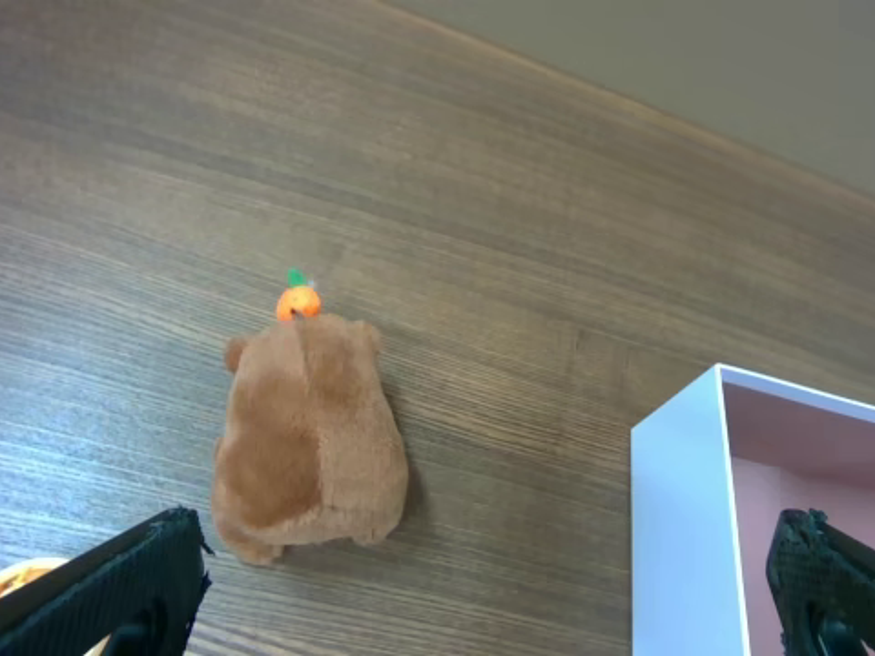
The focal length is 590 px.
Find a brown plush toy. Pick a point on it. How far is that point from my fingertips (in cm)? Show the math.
Where the fingertips would meet: at (484, 538), depth: about 9.5 cm
Brown plush toy: at (308, 454), depth: about 22.1 cm
Forward = object depth - fingertip depth = 22.1 - 9.5 = 12.6 cm
Right of the fingertips: about -6.7 cm
Down from the fingertips: about 1.3 cm
Total distance = sqrt(forward^2 + right^2 + down^2) = sqrt(12.6^2 + (-6.7)^2 + 1.3^2) = 14.3 cm
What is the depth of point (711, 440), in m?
0.282
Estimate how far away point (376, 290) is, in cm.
36.9
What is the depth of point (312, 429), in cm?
22.3
